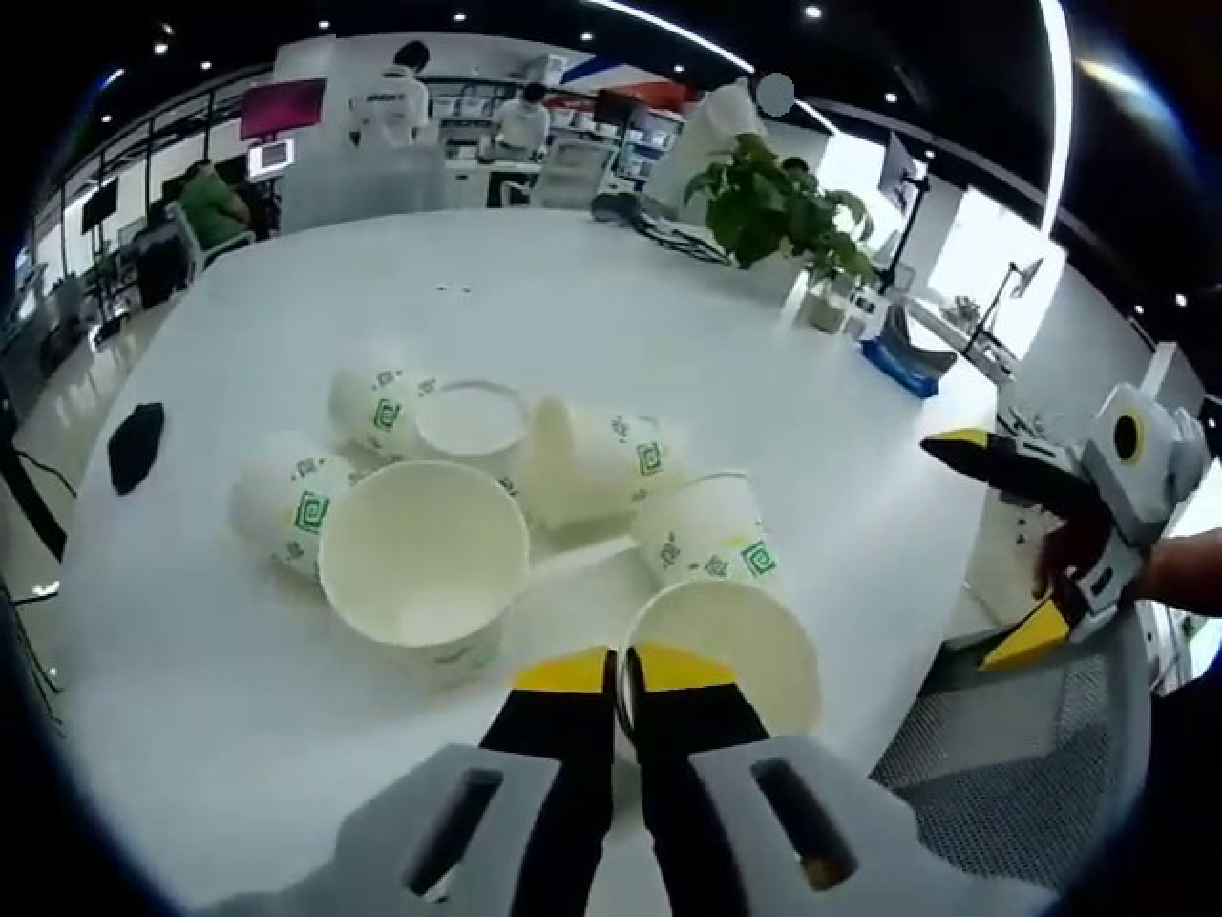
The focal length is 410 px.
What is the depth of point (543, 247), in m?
0.663
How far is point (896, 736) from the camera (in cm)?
18.0
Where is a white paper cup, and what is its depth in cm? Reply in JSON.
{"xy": [701, 530], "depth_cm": 18.0}
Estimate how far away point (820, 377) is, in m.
0.509
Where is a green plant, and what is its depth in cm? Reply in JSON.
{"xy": [766, 211], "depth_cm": 56.9}
